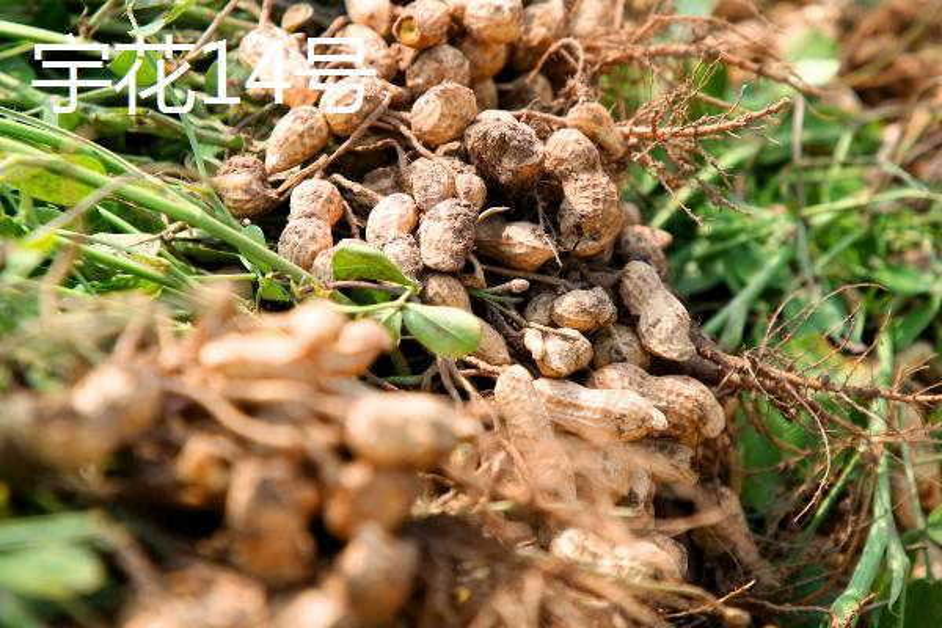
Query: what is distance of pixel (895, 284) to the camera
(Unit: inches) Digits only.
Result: 25.1
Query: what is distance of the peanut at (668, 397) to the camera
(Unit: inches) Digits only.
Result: 19.4
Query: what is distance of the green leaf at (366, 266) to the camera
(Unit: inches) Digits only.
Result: 18.7
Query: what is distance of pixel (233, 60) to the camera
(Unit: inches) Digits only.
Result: 21.7
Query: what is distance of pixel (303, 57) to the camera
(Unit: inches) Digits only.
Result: 21.0
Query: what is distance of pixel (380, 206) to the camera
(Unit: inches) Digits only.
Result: 19.6
